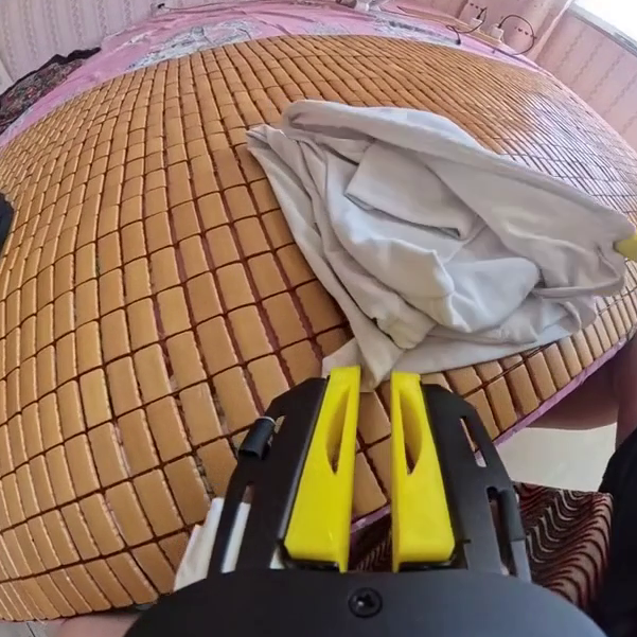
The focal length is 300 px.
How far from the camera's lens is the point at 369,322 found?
203 millimetres

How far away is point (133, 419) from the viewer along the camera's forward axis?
17.9 centimetres

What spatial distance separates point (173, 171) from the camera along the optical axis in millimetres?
286

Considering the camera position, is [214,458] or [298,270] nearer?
[214,458]

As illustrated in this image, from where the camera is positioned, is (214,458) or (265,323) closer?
(214,458)

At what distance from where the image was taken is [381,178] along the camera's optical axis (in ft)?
0.77

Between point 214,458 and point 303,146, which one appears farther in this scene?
point 303,146

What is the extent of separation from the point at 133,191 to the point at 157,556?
32.1cm

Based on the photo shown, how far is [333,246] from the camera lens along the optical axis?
9.02 inches

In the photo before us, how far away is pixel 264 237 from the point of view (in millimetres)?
246

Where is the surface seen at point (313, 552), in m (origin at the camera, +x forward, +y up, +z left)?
(0.053, -0.051, 0.003)

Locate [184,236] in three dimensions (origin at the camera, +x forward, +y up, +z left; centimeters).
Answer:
(24.5, 7.2, 11.5)

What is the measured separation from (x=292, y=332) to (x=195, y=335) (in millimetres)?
70

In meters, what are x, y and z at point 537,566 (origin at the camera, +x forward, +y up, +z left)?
(0.165, -0.234, -0.204)

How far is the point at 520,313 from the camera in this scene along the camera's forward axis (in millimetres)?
207

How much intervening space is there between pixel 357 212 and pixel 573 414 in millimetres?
532

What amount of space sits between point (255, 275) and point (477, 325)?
6.62 inches

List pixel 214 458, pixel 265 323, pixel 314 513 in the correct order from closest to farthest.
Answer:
pixel 314 513 → pixel 214 458 → pixel 265 323

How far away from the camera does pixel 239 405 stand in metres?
0.19

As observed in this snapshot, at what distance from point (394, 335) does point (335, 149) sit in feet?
0.59

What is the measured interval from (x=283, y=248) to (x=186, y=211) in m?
0.10

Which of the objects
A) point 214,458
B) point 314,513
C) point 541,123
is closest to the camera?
point 314,513

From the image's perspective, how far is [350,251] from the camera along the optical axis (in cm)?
21.1
